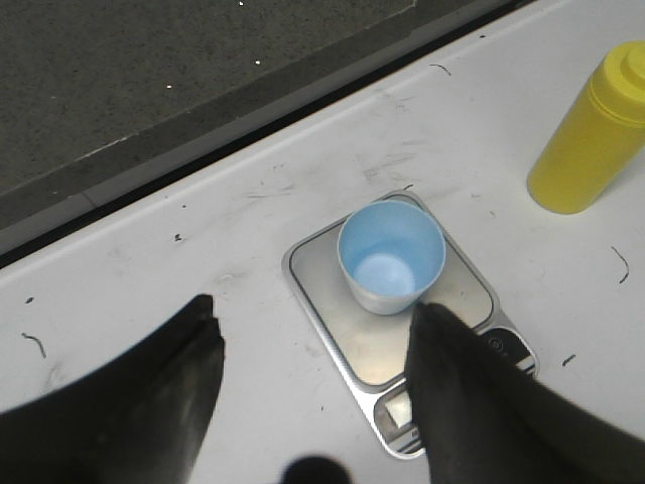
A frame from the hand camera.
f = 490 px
What is the Euclidean distance between the point at 327,368 and the point at 165,227, in mm? A rough figure will do. Just the number.
213

What is the Euclidean distance between the point at 73,122 and the point at 26,199, in mm? A rough figure will do. Just the number.
77

What is the Euclidean distance between the point at 165,243 and the point at 66,27, in mm? A rough figure will do. Just the number.
235

